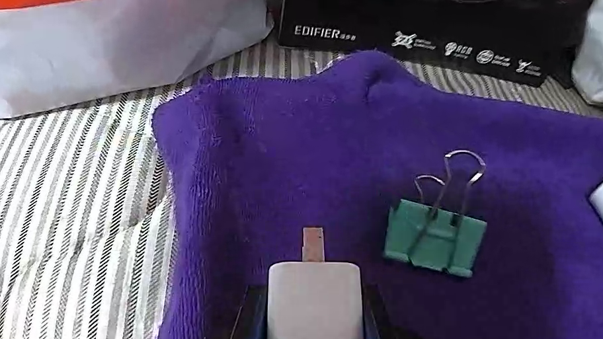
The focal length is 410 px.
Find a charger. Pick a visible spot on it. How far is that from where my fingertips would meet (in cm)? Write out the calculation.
Where the fingertips would meet: at (311, 299), depth ≈ 13.1 cm
Charger: at (316, 338), depth ≈ 9.8 cm
Forward = object depth - fingertip depth = 9.8 - 13.1 = -3.3 cm
Right of the fingertips ≈ 0.1 cm
Down from the fingertips ≈ 0.2 cm
Distance = sqrt(forward^2 + right^2 + down^2) = sqrt((-3.3)^2 + 0.1^2 + 0.2^2) = 3.3 cm
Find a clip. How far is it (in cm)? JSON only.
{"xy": [426, 236], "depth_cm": 16.8}
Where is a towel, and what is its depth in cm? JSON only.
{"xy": [264, 159], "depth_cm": 17.7}
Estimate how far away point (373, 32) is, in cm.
24.4
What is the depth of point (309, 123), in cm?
18.0
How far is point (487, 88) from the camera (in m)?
0.267
